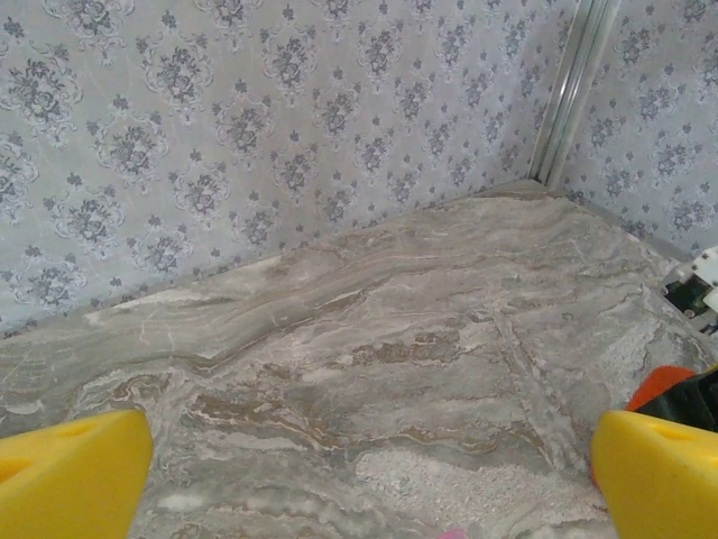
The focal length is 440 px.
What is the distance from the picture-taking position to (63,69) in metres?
0.374

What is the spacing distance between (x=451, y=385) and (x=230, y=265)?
0.319 metres

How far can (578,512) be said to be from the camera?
0.341 meters

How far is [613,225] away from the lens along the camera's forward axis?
0.679m

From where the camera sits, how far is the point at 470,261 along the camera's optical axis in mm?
588

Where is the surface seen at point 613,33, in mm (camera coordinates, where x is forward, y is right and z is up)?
(657, 375, 358)

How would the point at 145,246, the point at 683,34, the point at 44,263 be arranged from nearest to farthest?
the point at 44,263 → the point at 145,246 → the point at 683,34

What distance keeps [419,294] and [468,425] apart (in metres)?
0.176

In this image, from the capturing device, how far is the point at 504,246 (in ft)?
2.033

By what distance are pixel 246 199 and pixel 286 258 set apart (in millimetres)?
92

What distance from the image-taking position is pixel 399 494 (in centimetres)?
34.7

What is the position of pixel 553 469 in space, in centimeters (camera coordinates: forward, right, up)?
(36.7, 15.9, -16.8)

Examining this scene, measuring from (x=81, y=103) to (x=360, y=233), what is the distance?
35.7 cm

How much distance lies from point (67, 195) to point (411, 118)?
419mm

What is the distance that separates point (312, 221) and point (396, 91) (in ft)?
0.667

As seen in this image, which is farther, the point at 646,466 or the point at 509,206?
the point at 509,206

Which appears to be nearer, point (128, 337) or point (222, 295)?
point (128, 337)

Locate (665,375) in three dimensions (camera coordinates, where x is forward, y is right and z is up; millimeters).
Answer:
(327, 226, -79)

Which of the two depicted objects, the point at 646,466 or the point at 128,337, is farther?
the point at 128,337

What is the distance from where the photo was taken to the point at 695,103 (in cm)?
59.7

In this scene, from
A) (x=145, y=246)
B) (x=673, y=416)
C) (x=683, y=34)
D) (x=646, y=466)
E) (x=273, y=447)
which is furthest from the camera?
(x=683, y=34)

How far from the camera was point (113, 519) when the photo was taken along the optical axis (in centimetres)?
7.8

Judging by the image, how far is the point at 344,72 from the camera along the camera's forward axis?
0.516 meters
